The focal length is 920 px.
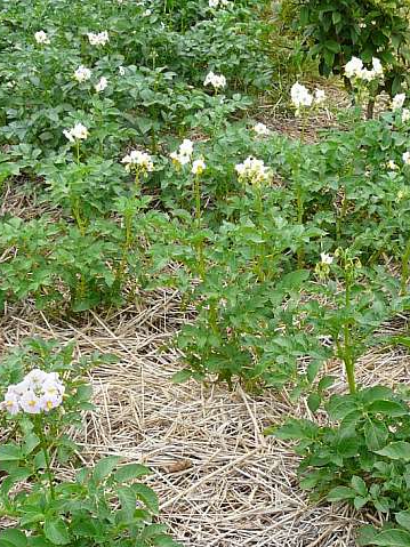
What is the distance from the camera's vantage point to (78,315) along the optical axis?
304 cm

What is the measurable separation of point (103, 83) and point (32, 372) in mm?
1651

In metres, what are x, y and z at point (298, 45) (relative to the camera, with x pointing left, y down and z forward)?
(-0.42, -0.99, 4.20)

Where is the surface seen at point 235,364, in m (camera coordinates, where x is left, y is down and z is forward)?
(-0.09, 0.26, 2.62)

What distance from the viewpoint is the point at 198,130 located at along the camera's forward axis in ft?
13.1

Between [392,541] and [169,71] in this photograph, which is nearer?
[392,541]

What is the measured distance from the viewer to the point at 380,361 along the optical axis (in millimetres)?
2763

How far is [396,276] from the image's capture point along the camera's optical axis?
298cm

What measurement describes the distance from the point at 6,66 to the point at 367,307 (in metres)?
1.95

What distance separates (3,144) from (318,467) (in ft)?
6.89

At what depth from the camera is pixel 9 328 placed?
2.98 meters

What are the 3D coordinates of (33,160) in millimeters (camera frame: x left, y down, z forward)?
(577, -373, 3276)

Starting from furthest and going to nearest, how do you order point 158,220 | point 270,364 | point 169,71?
point 169,71 > point 158,220 > point 270,364

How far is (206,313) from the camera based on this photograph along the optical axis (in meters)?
2.66

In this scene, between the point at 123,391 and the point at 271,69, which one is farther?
the point at 271,69

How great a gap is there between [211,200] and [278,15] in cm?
146

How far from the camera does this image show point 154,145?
379 cm

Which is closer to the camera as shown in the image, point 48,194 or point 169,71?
point 48,194

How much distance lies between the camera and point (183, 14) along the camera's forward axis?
14.2ft

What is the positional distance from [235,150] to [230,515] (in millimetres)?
1428

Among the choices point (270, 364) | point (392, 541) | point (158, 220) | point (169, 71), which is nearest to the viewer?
point (392, 541)

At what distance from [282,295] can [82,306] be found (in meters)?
0.69

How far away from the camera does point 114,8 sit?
420 cm
